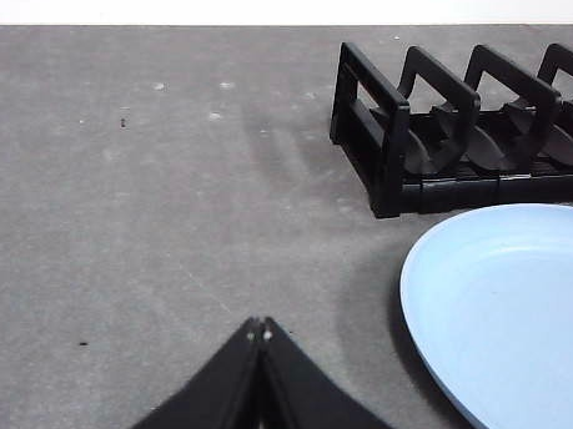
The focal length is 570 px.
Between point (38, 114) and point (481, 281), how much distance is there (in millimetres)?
366

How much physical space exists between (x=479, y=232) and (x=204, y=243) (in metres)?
0.162

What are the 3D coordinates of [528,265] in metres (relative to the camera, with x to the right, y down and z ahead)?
(0.140, 0.029, 0.336)

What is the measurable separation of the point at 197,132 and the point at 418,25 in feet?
1.363

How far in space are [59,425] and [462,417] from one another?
0.558 ft

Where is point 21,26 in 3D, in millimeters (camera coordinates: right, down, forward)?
(-307, -219, 651)

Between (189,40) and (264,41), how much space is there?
0.282 feet

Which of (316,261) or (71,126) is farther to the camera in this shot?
(71,126)

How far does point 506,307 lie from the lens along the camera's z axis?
0.306m

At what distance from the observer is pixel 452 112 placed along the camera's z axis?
0.419 m

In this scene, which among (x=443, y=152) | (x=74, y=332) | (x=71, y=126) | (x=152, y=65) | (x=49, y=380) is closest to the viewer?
(x=49, y=380)

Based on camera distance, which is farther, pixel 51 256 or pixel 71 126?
pixel 71 126

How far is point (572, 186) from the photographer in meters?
0.399

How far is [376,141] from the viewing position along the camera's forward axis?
1.247 feet

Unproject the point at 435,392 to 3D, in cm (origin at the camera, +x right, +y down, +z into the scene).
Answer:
(6.7, 8.0, 25.9)

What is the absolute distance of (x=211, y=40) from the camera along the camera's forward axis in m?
0.653

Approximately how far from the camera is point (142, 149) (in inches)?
16.85

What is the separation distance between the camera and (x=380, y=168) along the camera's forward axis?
0.369 m

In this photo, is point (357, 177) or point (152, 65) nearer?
point (357, 177)

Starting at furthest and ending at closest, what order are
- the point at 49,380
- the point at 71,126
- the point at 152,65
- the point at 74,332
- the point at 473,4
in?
1. the point at 473,4
2. the point at 152,65
3. the point at 71,126
4. the point at 74,332
5. the point at 49,380

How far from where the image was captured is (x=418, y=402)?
254 millimetres

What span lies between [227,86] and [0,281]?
308 mm

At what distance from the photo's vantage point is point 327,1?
71.9 centimetres
